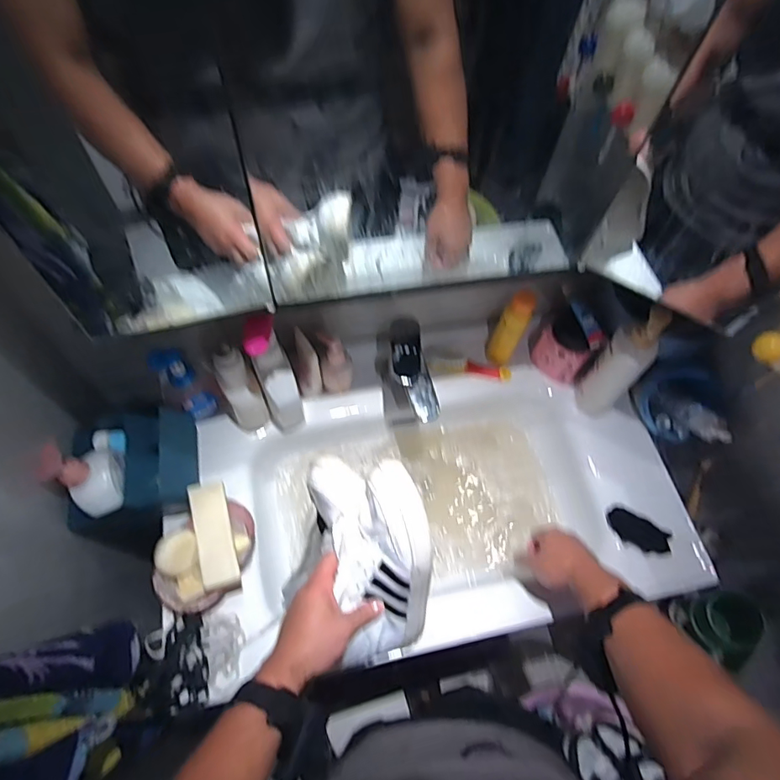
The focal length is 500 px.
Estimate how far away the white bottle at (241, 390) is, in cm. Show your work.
Edge pixels: (220, 351), (257, 431)
Physical span ≈ 13.5 cm
Apparent span = √((257 − 220)² + (431 − 351)²) = 88 px
Distance = focal length × physical span ÷ apparent span = 500 × 13.5 ÷ 88 = 76.7 cm
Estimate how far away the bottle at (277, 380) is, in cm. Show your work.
Edge pixels: (251, 317), (293, 430)
Physical span ≈ 17.8 cm
Apparent span = √((293 − 251)² + (430 − 317)²) = 121 px
Distance = focal length × physical span ÷ apparent span = 500 × 17.8 ÷ 121 = 73.6 cm
